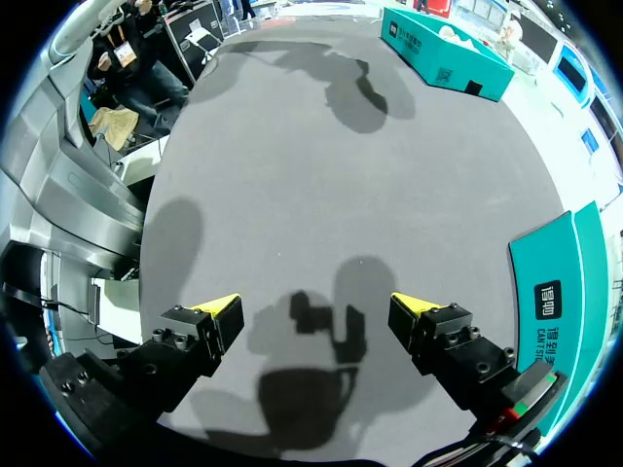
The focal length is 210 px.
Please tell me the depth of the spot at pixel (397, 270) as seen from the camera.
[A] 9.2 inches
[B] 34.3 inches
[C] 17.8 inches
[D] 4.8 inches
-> A
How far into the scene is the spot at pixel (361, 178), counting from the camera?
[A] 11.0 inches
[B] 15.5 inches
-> A
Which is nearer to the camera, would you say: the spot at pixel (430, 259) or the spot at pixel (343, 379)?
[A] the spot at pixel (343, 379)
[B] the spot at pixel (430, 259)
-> A
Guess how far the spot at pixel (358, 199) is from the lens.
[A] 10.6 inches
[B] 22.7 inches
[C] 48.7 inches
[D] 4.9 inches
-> A
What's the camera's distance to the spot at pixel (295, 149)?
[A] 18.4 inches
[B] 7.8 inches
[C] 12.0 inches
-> C
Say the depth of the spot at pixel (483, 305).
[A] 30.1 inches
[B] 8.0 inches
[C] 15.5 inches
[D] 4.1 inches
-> B
